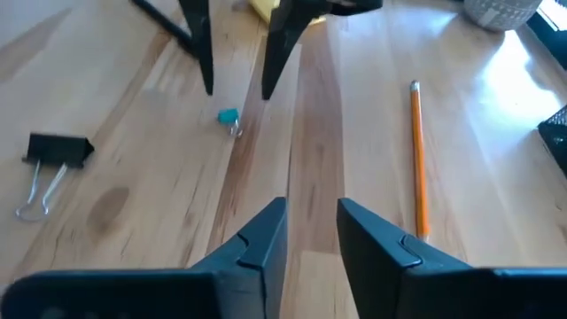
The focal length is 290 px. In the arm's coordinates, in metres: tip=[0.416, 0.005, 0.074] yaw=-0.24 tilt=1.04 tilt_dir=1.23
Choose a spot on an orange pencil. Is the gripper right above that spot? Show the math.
Orange pencil: at (422, 222)
Going straight down, the gripper lands at: (283, 274)
Offset right in the picture ≈ 0.099 m
Offset up in the picture ≈ 0.040 m
Picture right, in the arm's axes = (cos(yaw), sin(yaw)) = (cos(-0.24), sin(-0.24)) = (0.971, -0.238)
Picture up, in the arm's axes = (-sin(yaw), cos(yaw)) = (0.238, 0.971)
Move = offset right * picture right + offset up * picture up = 0.099 * (0.971, -0.238) + 0.040 * (0.238, 0.971) = (0.106, 0.015) m
Target = tip + move = (0.416, 0.005) + (0.106, 0.015) = (0.522, 0.020) m
Length of the move = sqrt(0.106^2 + 0.015^2) = 0.107 m
Lined up (within 0.02 m)? 0.107 >= 0.02, so no
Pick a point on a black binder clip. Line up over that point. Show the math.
Black binder clip: at (62, 151)
Going straight down, the gripper lands at: (283, 274)
Offset right in the picture ≈ -0.147 m
Offset up in the picture ≈ 0.064 m
Picture right, in the arm's axes = (cos(yaw), sin(yaw)) = (cos(-0.24), sin(-0.24)) = (0.971, -0.238)
Picture up, in the arm's axes = (-sin(yaw), cos(yaw)) = (0.238, 0.971)
Move = offset right * picture right + offset up * picture up = -0.147 * (0.971, -0.238) + 0.064 * (0.238, 0.971) = (-0.128, 0.097) m
Target = tip + move = (0.416, 0.005) + (-0.128, 0.097) = (0.288, 0.102) m
Length of the move = sqrt((-0.128)^2 + 0.097^2) = 0.161 m
Lined up to begin with (within 0.02 m)? 0.161 >= 0.02, so no
